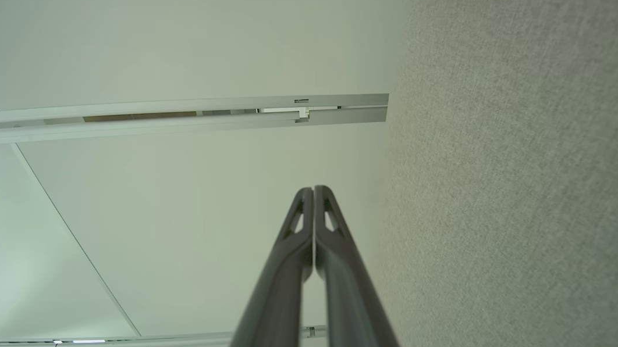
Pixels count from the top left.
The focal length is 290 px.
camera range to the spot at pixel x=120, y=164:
0.798 meters
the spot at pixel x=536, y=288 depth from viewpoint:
0.158 meters
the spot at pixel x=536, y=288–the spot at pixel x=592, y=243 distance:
0.045 meters
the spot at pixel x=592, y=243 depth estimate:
0.126 meters
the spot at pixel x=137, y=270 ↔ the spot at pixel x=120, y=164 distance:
0.472 meters
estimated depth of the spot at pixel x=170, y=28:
0.613 meters
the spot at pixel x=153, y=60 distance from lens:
0.647 meters
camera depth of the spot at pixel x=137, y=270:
1.045 meters
